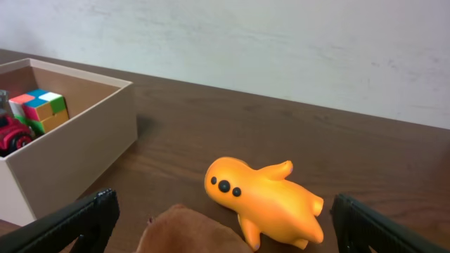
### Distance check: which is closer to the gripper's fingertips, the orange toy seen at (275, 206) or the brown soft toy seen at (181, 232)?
brown soft toy

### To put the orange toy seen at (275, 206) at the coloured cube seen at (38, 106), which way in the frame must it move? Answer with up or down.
up

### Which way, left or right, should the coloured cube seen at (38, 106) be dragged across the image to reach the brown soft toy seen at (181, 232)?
right

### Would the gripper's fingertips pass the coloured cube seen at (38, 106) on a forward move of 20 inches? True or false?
True

